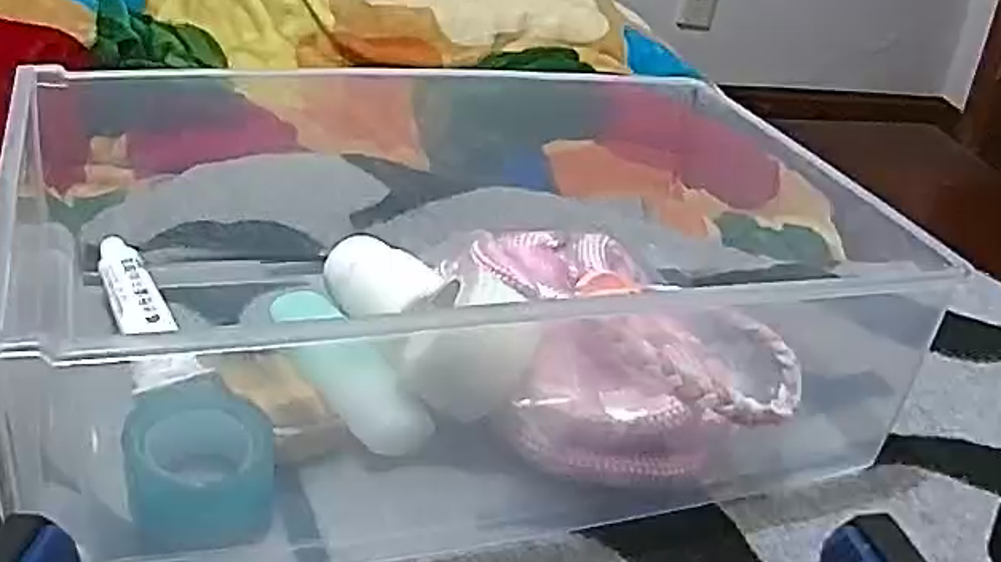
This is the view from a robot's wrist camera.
toward the white tube, the camera-relative depth direction for the teal tape roll: farther
The mint bottle, when compared with the white tube in the photo, sits on the right.
For the mint bottle to get to the teal tape roll, it must be dragged across the image to the left.
the depth move for the mint bottle to reach the white tube, relative to the camera, is farther
